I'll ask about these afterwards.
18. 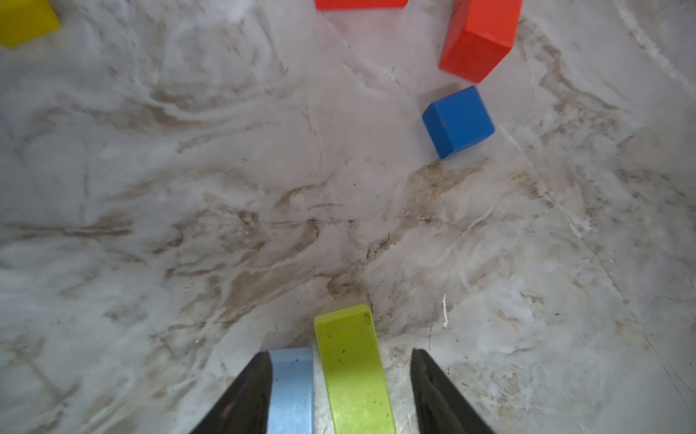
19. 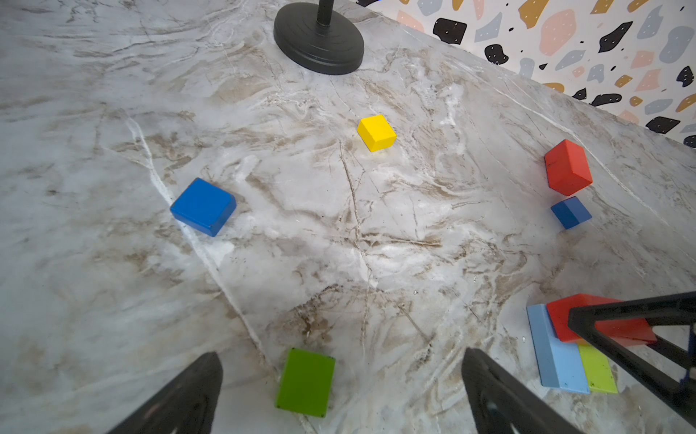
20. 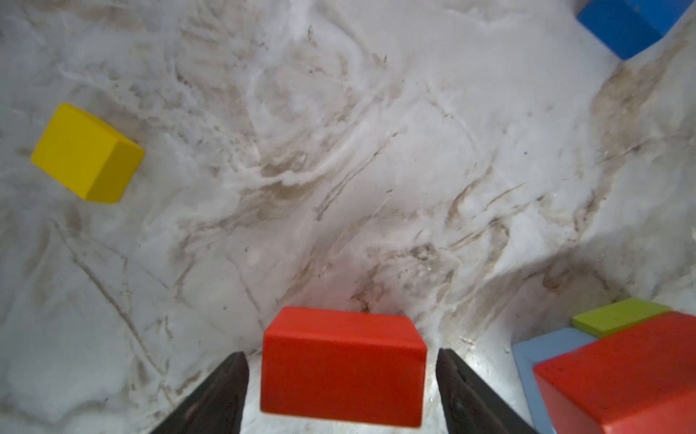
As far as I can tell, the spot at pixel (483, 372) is 4.6 in from the camera.
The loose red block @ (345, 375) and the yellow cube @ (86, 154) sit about 5.6 in from each other.
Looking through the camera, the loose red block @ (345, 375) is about 3.7 in away.
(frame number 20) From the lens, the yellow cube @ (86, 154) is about 4.2 in away.
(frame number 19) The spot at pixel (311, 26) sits 11.6 in from the camera.
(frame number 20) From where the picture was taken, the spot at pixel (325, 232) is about 4.7 in away.
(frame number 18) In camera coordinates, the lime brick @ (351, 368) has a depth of 4.8 in.
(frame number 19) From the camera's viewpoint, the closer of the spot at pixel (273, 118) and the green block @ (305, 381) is the green block @ (305, 381).
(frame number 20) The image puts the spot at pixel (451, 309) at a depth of 4.6 in.
